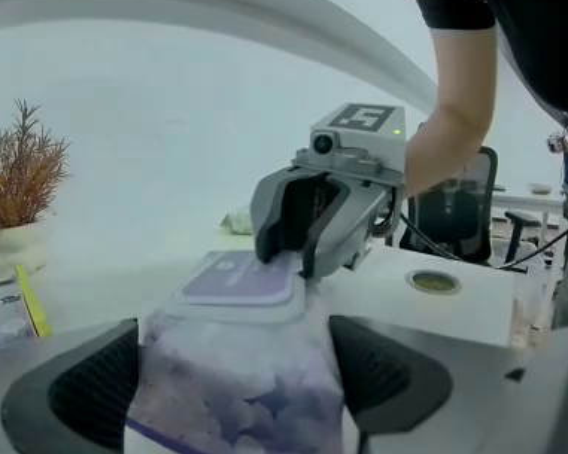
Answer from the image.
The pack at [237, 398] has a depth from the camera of 70 mm.
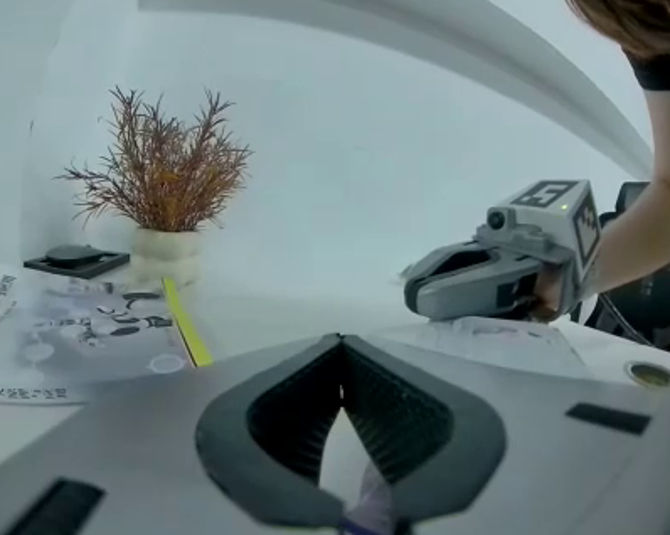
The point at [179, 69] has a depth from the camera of 396 mm.
